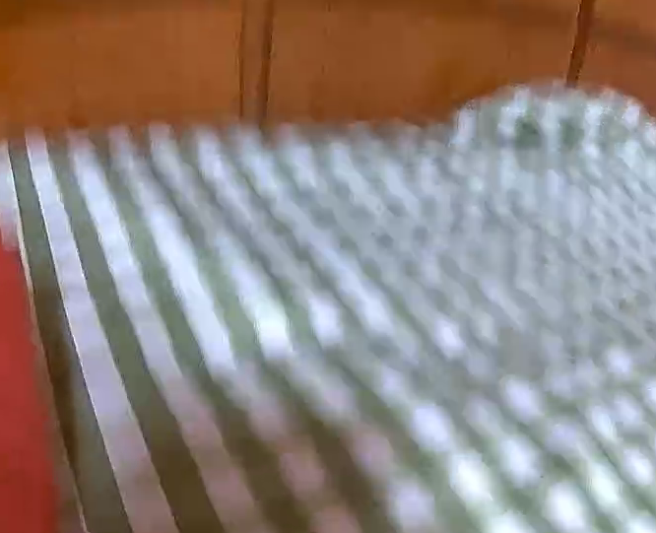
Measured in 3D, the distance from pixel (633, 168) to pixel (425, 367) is 369 mm.
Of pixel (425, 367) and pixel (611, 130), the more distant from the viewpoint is pixel (611, 130).
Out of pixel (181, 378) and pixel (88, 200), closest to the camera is pixel (181, 378).
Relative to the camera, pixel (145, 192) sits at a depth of 365 mm.
